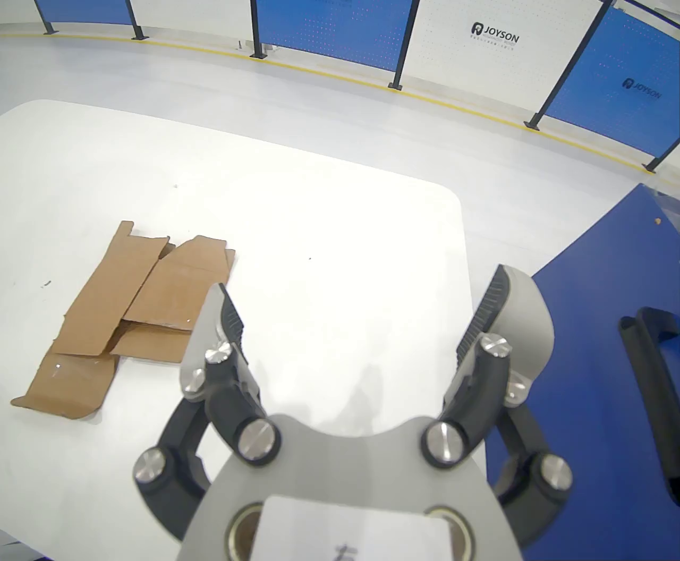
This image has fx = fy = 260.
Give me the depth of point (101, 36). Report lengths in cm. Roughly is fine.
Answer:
approx. 270 cm
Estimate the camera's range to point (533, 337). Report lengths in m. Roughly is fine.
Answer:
approx. 0.08 m
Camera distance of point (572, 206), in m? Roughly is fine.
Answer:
approx. 1.99 m
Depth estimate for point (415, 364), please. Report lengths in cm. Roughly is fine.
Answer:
approx. 30 cm
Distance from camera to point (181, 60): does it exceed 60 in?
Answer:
yes
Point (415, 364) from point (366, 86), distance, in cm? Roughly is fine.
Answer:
approx. 309 cm
